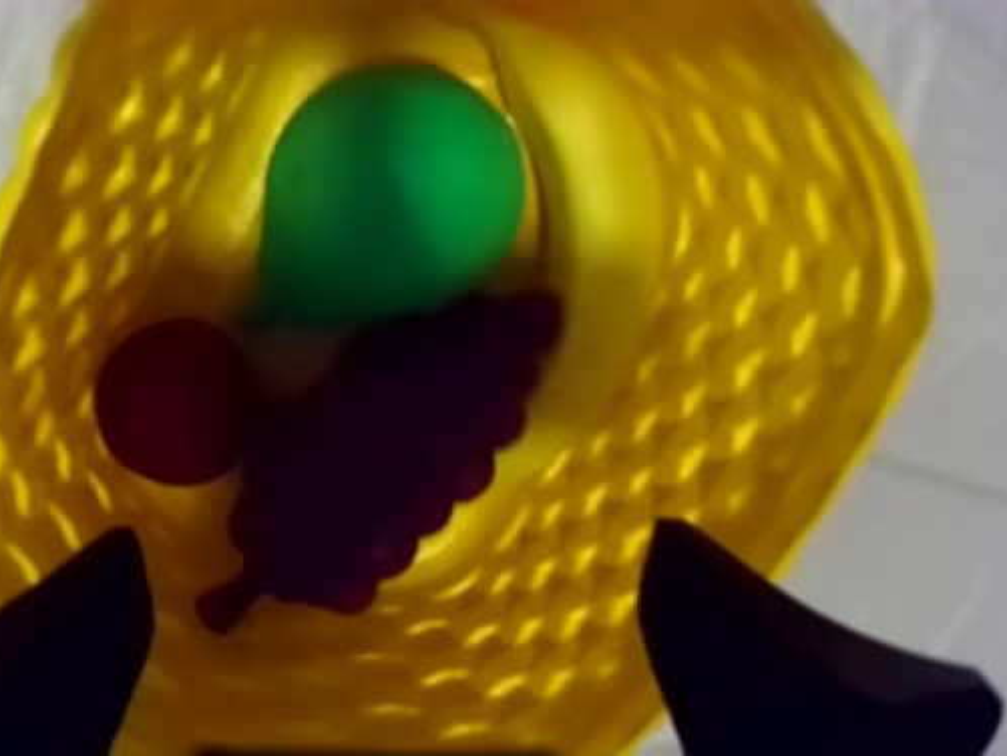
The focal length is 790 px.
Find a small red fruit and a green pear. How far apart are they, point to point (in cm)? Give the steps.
Small red fruit: at (171, 399), depth ≈ 19.7 cm
Green pear: at (382, 190), depth ≈ 17.5 cm
Difference across the image ≈ 7.4 cm
Depth difference = 19.7 - 17.5 = 2.2 cm
Straight-line distance = √(difference across the image² + depth difference²) = √(7.4² + 2.2²) = 7.7 cm
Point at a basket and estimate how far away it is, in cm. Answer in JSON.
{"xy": [732, 302], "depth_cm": 20.5}
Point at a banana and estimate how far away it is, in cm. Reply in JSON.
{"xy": [583, 169], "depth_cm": 21.1}
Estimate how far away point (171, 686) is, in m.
0.19
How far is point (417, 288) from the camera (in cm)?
18.6
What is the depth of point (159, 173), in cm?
17.8
